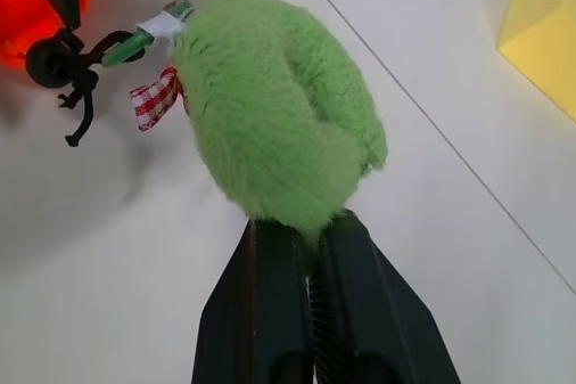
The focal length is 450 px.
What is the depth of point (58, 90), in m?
0.18
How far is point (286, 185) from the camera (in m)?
0.08
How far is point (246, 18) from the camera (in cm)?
8.6
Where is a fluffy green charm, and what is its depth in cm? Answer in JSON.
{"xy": [290, 133], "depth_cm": 7.9}
